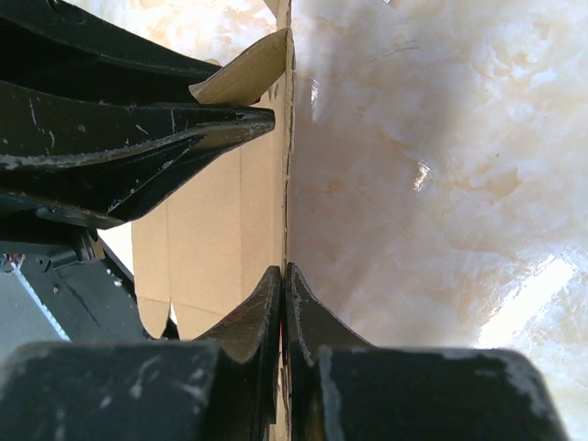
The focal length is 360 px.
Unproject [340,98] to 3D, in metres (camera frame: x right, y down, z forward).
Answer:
(0.034, -0.093, 0.267)

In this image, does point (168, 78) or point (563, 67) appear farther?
point (563, 67)

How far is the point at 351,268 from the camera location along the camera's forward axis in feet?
0.898

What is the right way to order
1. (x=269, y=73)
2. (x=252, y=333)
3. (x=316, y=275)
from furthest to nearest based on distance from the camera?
(x=316, y=275) → (x=269, y=73) → (x=252, y=333)

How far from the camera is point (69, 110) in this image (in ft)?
0.303

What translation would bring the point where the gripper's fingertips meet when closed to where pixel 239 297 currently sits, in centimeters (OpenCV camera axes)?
(-4.3, 4.3, 16.1)

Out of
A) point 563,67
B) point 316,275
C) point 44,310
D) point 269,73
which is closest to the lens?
point 269,73

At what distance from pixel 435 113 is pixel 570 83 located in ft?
0.243

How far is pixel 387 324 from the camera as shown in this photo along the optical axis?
0.265 metres

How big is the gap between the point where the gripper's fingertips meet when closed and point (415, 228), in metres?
0.136

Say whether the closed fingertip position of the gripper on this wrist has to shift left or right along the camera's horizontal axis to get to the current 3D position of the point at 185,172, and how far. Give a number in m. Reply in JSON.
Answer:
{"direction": "left", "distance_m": 0.044}

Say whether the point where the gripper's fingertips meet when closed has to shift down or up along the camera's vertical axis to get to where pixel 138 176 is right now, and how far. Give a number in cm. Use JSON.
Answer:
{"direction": "up", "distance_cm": 3.8}

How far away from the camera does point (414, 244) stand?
252 mm

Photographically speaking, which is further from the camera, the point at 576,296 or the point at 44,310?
the point at 44,310

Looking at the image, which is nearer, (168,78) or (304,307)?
(304,307)

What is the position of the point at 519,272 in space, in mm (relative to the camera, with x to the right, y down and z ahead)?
(143, 31, 225)

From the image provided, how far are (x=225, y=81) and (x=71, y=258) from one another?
0.091 metres

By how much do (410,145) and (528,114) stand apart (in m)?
0.071

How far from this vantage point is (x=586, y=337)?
213mm

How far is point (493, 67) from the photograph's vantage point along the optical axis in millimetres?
222

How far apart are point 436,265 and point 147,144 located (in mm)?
205

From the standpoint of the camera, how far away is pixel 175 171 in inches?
6.13

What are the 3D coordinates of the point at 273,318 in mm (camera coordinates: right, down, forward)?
(-5, 25, 93)

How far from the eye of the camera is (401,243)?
0.256m

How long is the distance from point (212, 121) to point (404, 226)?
168 millimetres

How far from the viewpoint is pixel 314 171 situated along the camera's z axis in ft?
0.919
